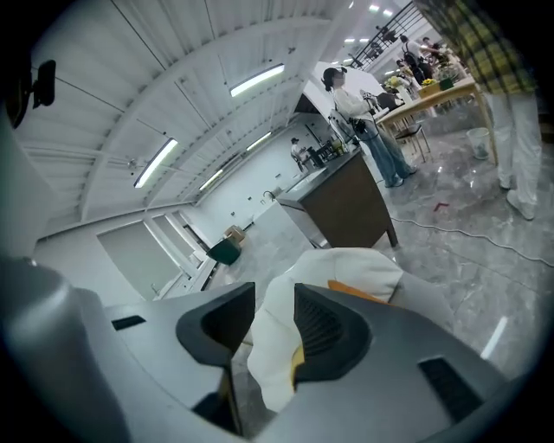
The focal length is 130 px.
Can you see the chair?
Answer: yep
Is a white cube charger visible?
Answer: nope
